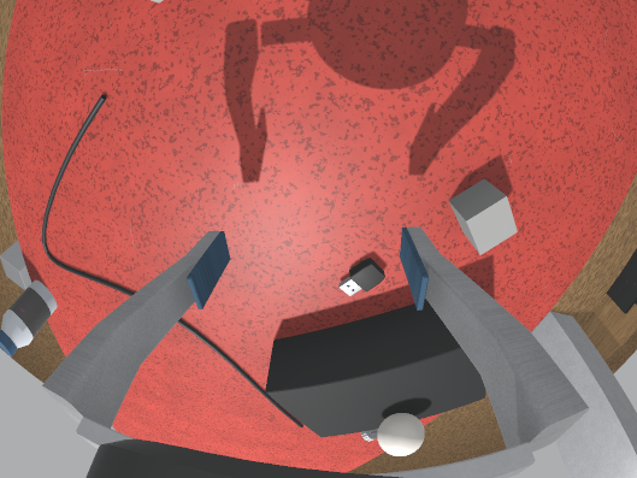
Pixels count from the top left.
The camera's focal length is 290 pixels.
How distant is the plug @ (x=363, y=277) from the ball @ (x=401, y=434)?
13.1 cm

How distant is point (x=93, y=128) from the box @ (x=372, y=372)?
25.6 cm

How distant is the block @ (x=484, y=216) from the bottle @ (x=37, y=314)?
44.3 cm

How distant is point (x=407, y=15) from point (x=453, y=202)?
11.4 cm

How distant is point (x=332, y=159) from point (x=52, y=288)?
35.5 cm

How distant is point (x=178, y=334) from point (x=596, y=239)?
40.9 cm

